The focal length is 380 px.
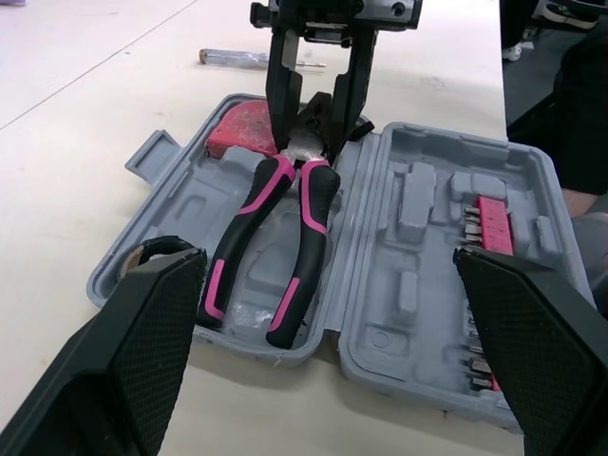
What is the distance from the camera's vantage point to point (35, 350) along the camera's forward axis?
18.8cm

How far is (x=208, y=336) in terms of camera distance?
0.168 metres

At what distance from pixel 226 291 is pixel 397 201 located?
0.398ft

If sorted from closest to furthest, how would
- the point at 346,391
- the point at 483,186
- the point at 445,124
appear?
the point at 346,391
the point at 483,186
the point at 445,124

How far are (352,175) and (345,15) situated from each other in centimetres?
9.8

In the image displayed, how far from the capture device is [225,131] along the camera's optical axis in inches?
10.64

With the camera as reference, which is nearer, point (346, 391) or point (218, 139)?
point (346, 391)

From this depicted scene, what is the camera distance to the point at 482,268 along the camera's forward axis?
88 mm

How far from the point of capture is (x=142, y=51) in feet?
1.339

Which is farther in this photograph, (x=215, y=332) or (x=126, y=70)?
(x=126, y=70)

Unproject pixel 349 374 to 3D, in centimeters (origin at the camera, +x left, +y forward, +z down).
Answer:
(-2.0, 16.4, 6.4)

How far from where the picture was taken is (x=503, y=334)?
78mm

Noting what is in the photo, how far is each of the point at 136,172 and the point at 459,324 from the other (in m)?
0.201

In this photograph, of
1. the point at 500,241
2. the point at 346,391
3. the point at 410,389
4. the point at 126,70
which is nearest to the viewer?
the point at 410,389

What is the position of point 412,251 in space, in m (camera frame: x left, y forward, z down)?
(-0.063, 0.217, 0.013)

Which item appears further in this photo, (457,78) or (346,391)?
(457,78)

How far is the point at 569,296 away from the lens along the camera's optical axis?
0.066m

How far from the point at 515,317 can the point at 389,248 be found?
0.470ft

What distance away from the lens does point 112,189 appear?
0.871 ft

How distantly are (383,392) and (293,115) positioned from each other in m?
0.157

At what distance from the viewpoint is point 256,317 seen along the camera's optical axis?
0.621ft

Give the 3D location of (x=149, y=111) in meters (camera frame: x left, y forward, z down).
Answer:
(0.137, 0.331, -0.104)

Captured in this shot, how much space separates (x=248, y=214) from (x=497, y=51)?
40.8 cm
